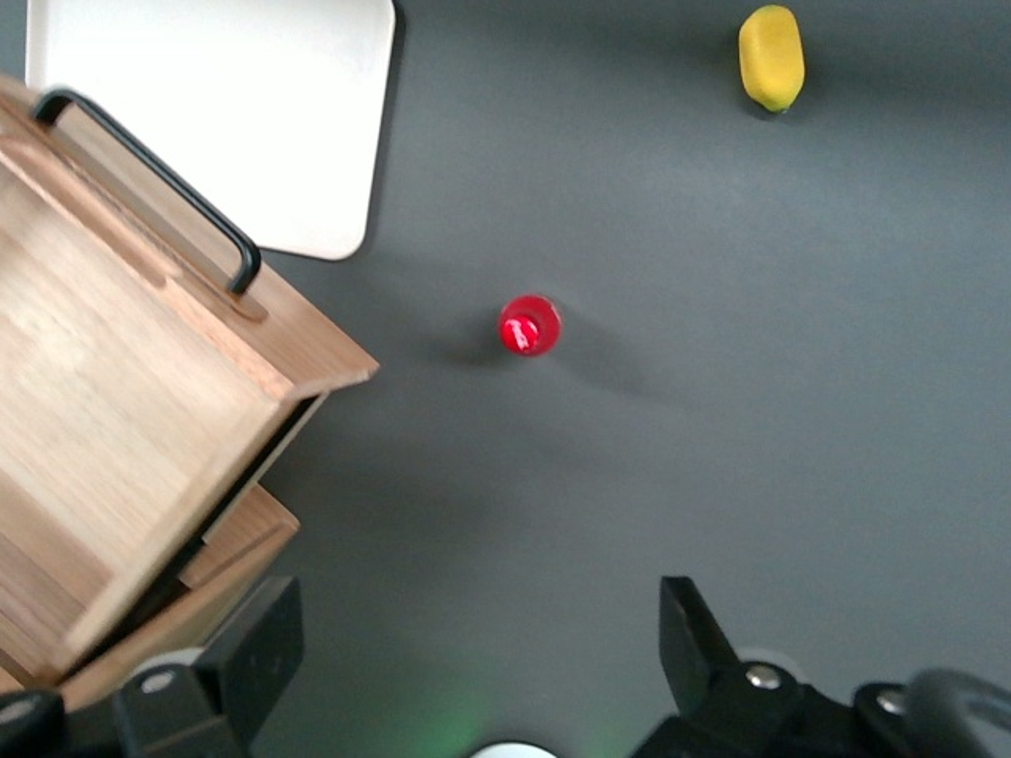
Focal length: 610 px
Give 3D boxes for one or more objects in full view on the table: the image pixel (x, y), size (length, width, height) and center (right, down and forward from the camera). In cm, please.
- red cup: [531, 324], [4.3, 4.1, 19.2], [2.6, -5.2, 52.6] cm

